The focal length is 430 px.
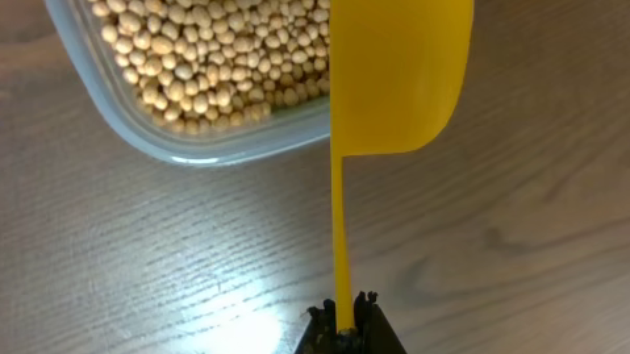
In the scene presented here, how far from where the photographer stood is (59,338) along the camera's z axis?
25.2cm

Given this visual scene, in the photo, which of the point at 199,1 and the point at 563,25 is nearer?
the point at 199,1

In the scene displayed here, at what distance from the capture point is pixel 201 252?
0.26 m

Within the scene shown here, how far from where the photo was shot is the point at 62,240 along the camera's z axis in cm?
24.0

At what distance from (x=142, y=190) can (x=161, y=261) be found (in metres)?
0.04

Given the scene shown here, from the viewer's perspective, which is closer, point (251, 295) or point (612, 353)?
point (251, 295)

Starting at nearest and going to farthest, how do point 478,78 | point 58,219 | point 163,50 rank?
point 163,50 → point 58,219 → point 478,78

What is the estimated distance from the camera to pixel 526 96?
283mm

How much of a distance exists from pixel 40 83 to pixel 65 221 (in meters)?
0.07

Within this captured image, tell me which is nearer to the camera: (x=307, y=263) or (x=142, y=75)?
(x=142, y=75)

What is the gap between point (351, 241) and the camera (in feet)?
0.92

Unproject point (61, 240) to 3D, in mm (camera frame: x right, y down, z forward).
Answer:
(-140, 35, 240)

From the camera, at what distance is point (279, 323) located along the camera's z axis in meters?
0.28

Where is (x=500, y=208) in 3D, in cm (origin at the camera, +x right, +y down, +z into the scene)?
(13.4, 2.3, 29.9)

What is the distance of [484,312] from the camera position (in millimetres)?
319

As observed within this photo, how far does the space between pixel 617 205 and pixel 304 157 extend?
10.10 inches

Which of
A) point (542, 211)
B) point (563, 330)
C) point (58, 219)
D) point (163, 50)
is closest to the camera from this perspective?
point (163, 50)

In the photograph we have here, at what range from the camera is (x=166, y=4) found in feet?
0.58

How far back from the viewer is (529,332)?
33.4 cm

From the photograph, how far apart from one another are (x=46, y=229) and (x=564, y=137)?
335mm

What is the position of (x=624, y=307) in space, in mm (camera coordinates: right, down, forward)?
(271, 114, 353)

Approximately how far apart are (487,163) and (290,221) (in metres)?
0.14

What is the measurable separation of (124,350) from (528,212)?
11.38 inches
